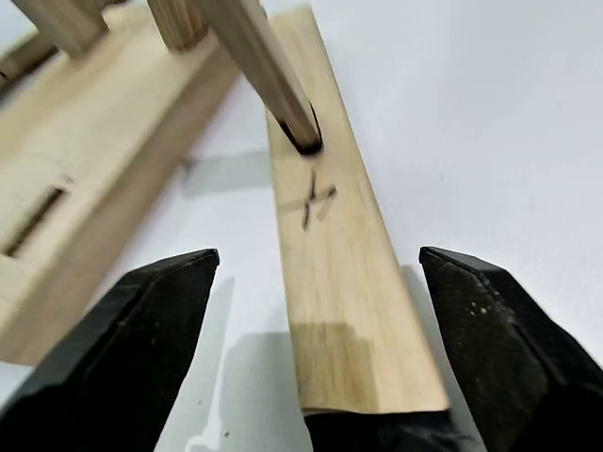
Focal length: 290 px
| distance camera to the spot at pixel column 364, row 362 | 72 millimetres |
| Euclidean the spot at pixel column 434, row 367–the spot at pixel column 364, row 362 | 17 millimetres |
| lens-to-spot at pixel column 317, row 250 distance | 91 millimetres |
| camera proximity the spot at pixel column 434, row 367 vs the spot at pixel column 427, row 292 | the spot at pixel column 434, row 367 |
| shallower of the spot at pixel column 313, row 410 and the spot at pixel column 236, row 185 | the spot at pixel column 313, row 410 |
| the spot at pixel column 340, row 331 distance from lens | 77 millimetres |
